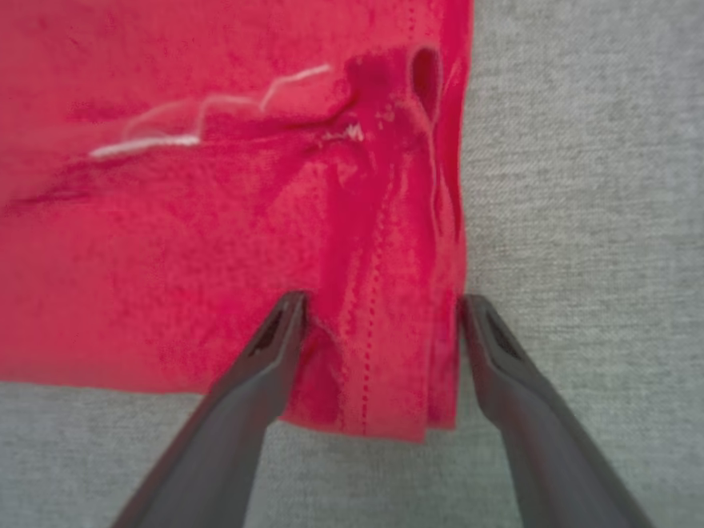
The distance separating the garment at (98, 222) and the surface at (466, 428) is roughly 11.0 centimetres.
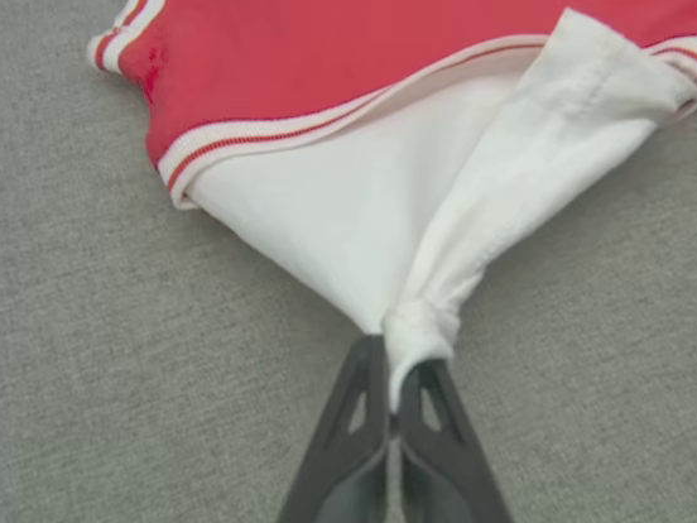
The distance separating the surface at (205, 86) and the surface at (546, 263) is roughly 11.9 centimetres.
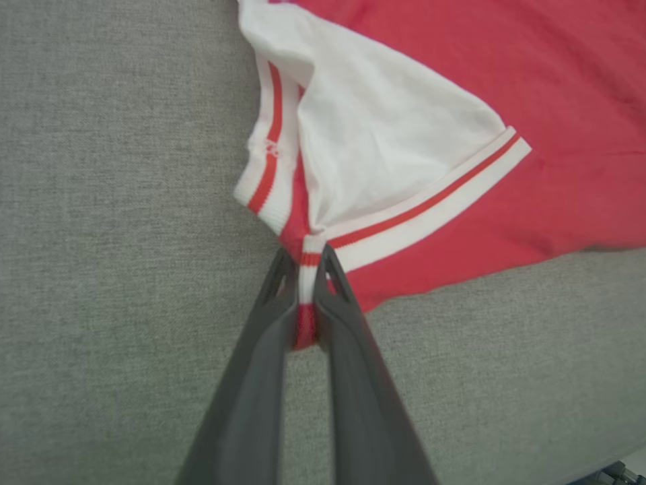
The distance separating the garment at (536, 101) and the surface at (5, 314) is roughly 28.0 centimetres.
